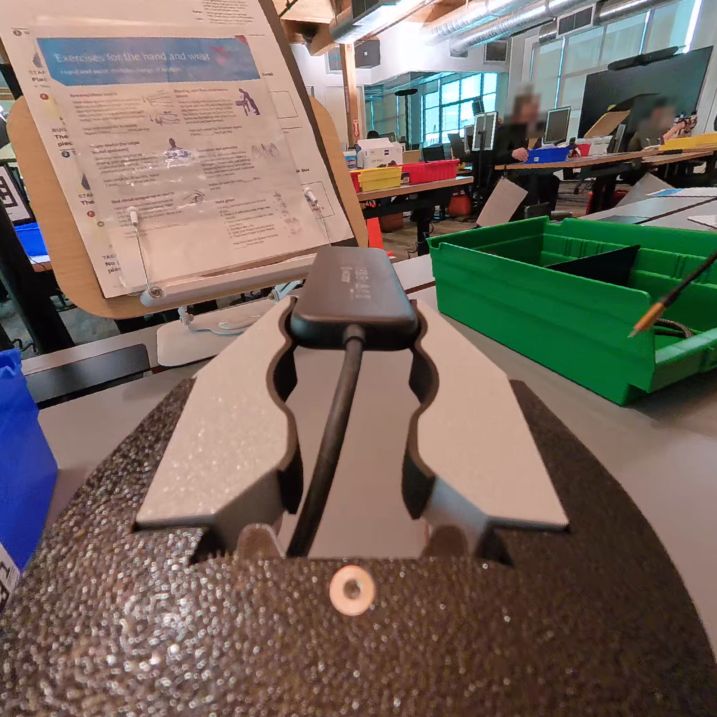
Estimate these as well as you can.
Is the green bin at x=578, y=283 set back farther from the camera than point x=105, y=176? no
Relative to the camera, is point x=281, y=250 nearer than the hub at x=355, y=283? no
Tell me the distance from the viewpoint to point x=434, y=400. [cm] It's about 8.8 cm away.
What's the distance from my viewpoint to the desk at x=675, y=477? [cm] It's roughly 24.3 cm from the lens.
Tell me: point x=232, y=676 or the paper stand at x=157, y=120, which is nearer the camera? Point x=232, y=676 is in front.
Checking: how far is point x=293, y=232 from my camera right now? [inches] 16.7 in or so.
